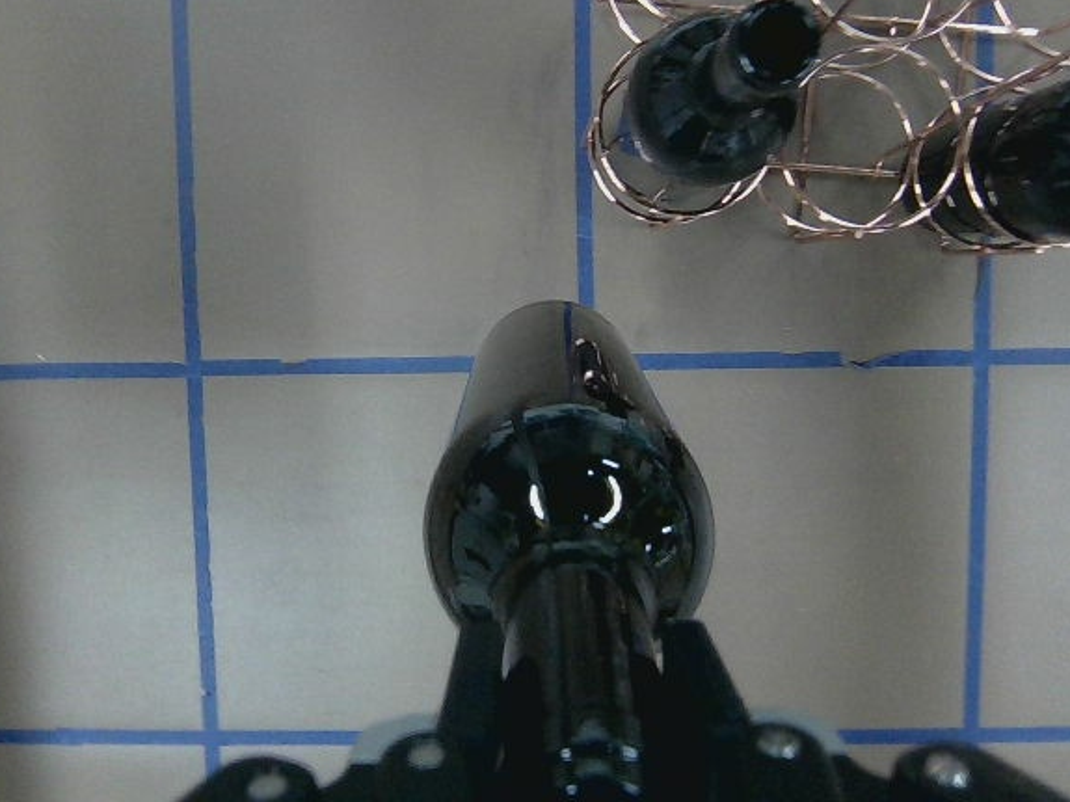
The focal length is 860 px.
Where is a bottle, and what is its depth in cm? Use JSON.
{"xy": [1039, 146], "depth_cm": 36.3}
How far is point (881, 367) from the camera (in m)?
0.519
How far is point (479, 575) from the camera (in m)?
0.187
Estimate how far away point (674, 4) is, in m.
0.503
